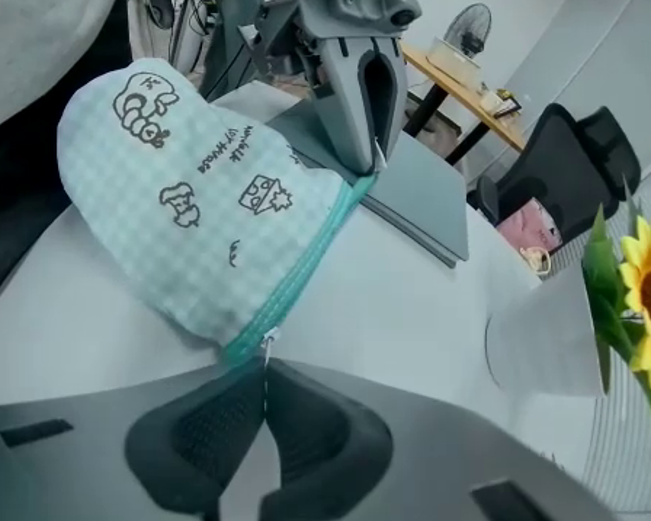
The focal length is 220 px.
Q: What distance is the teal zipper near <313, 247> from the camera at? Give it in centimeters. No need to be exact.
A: 12 centimetres
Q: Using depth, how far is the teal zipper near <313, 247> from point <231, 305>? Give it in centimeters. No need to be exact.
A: 5 centimetres
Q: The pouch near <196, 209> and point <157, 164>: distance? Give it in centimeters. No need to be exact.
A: 3 centimetres
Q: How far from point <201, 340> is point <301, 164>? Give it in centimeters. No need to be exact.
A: 12 centimetres
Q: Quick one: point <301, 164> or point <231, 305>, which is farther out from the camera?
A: Point <301, 164>
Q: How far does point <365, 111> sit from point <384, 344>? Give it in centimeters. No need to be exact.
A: 16 centimetres
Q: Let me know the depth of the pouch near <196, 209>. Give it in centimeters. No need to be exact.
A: 9 centimetres
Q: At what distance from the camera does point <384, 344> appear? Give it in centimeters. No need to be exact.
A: 15 centimetres
